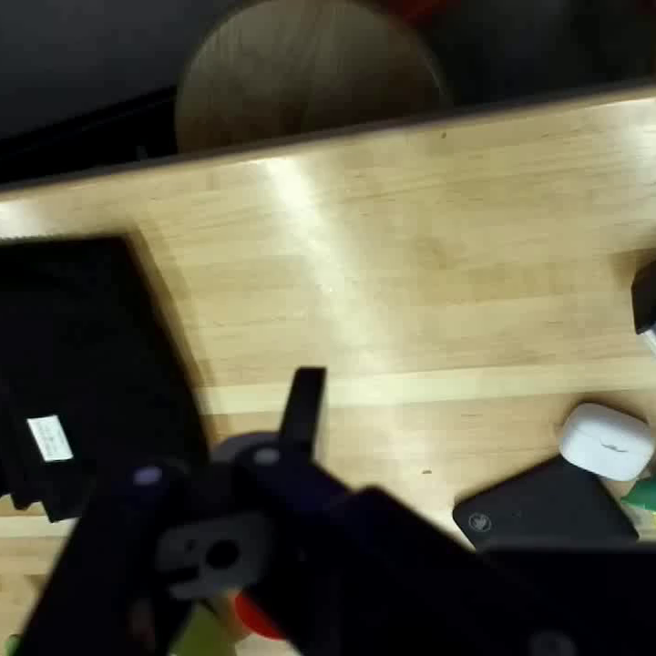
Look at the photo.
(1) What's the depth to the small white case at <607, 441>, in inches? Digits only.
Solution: 18.5
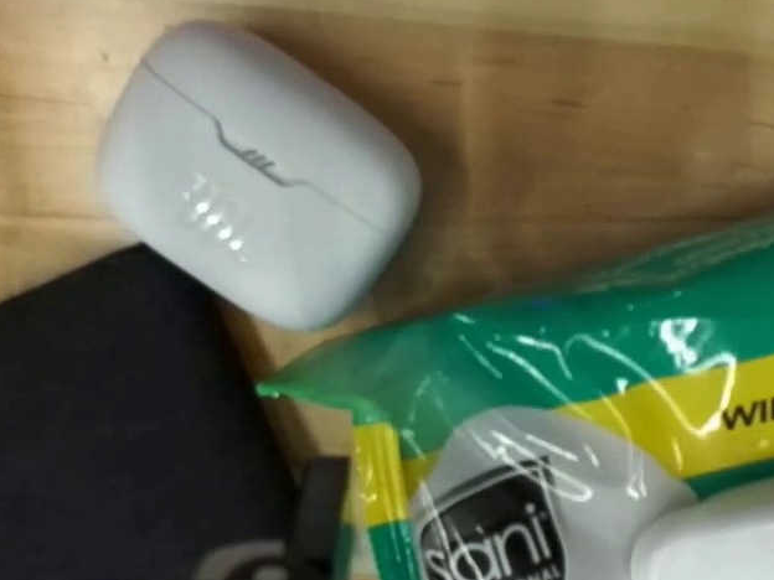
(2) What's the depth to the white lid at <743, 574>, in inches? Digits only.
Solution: 6.1
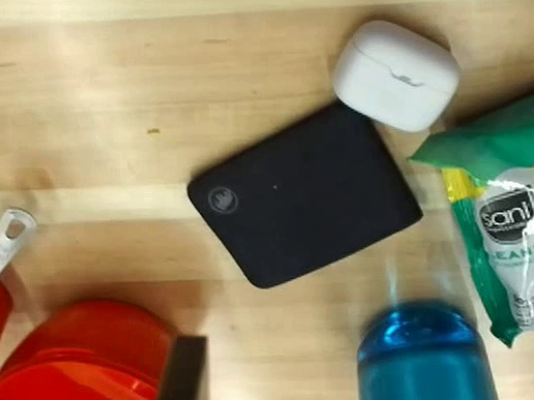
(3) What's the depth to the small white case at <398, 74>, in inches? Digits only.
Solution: 15.3
